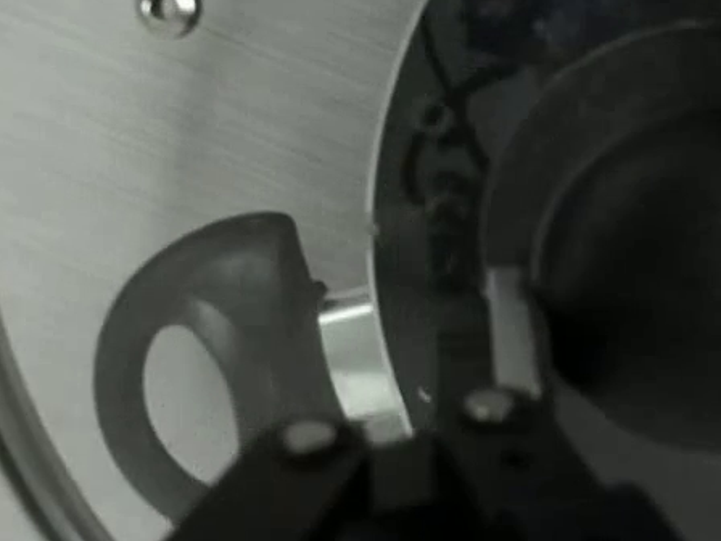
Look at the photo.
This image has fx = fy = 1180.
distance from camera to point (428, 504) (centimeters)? Around 11.9 centimeters.
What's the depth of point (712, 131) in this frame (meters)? 0.150 meters.
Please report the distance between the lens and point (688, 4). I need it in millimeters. The depth is 194 millimeters.
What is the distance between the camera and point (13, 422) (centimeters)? 21.9 centimeters or so.
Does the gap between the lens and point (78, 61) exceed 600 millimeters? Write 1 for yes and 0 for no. 0
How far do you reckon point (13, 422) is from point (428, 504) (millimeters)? About 121 millimeters, straight-line.
